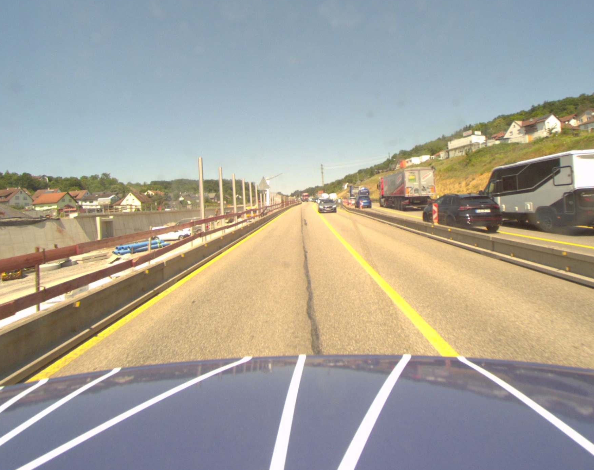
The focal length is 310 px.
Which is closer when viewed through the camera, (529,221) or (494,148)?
(529,221)

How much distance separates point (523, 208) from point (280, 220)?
16159mm

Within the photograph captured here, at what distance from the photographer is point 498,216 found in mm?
9828

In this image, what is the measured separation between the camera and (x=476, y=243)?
25.4 ft

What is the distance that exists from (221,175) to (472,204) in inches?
747

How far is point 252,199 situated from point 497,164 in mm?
29919

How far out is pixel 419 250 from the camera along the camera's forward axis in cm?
909

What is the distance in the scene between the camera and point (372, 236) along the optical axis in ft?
41.3

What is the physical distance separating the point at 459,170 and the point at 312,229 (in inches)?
1556

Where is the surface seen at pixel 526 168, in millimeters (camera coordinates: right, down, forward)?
(8610, -2483, 11187)

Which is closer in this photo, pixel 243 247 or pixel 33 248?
pixel 243 247

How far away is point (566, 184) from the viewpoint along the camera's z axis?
9.63 metres

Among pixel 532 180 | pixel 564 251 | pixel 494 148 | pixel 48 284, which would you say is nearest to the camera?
pixel 564 251

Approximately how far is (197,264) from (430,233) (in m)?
7.74

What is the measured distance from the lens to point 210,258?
8695 mm

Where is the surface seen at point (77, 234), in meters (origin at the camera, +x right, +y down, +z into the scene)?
(-26.50, -0.17, 38.31)

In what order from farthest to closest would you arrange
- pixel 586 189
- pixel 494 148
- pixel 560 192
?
pixel 494 148, pixel 560 192, pixel 586 189

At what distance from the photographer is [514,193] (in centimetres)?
1217

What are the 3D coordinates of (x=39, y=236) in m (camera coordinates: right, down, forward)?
(-26.71, 0.00, 32.96)

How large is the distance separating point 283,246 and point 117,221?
44.2 metres

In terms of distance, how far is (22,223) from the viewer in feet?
102

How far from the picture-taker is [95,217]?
137 feet

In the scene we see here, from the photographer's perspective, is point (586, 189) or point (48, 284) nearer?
point (586, 189)
